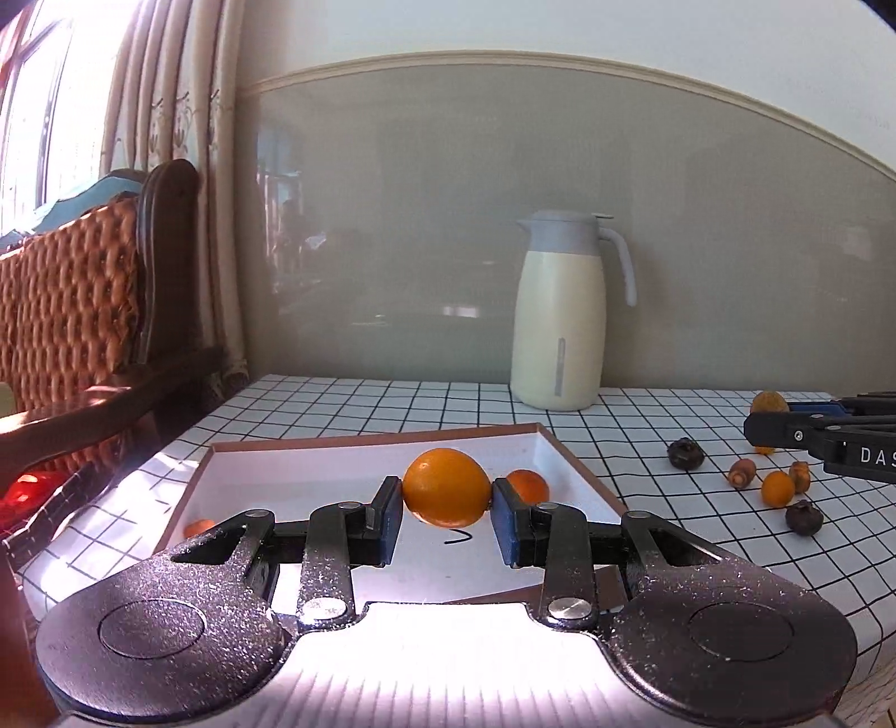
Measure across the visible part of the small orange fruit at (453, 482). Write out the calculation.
True size ≈ 2.8 cm
Opposite edges: (418, 518), (475, 461)
Size in the image = √((475 − 418)² + (518 − 461)²) = 81 px
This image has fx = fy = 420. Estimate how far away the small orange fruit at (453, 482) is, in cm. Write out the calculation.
Depth = focal length × true size ÷ size in the image = 420 × 2.8 ÷ 81 = 14.5 cm
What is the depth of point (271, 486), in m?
0.367
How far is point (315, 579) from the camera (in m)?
0.070
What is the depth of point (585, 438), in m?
0.488
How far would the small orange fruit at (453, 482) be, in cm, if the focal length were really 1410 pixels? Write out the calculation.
Depth = focal length × true size ÷ size in the image = 1410 × 2.8 ÷ 81 = 48.7 cm
